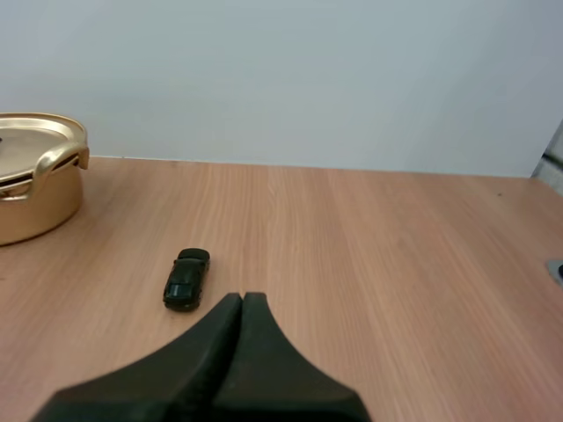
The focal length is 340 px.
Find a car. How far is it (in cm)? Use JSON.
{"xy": [186, 280], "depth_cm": 26.6}
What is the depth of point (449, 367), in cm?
24.3
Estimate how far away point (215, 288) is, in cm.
28.8
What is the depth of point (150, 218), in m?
0.364
